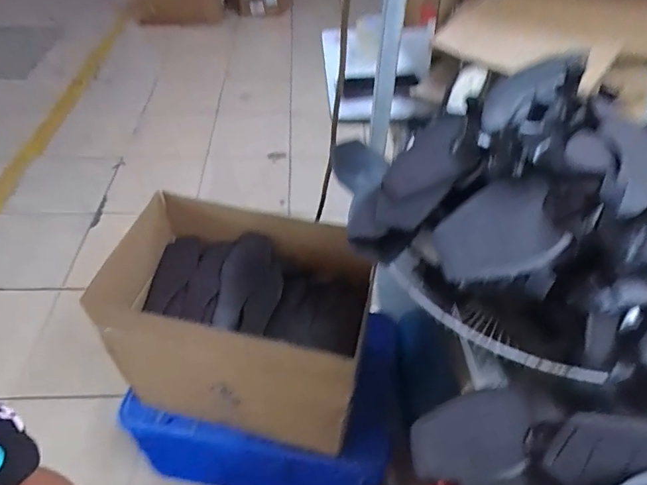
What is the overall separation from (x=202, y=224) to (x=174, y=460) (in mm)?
563

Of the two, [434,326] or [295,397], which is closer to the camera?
[295,397]

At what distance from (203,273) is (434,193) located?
0.53 m

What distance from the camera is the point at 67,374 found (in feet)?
5.12

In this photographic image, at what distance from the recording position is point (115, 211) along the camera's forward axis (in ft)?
5.94

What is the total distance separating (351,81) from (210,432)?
2.499 feet

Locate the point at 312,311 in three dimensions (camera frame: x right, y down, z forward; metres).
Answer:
(-0.022, 0.138, 0.879)

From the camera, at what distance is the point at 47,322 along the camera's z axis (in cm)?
152.4

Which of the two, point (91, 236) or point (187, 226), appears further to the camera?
point (91, 236)

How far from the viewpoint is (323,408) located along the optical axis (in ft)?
2.48

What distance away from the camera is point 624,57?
706 mm

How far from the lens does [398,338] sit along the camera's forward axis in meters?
1.10

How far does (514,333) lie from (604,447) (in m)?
0.18

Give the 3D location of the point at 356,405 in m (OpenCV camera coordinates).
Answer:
(0.080, 0.397, 1.078)

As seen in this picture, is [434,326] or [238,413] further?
[434,326]

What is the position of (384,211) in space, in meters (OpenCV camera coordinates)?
(0.067, -0.034, 0.491)

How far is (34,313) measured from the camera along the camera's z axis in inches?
59.61

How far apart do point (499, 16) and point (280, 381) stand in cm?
79.5

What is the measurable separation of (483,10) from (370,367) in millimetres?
802

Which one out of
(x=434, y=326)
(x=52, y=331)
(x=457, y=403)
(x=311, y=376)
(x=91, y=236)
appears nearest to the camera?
(x=457, y=403)

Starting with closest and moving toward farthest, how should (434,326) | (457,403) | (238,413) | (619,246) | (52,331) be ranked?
(619,246) < (457,403) < (238,413) < (434,326) < (52,331)

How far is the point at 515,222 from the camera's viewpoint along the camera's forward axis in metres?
0.42

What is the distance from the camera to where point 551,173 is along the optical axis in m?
0.42
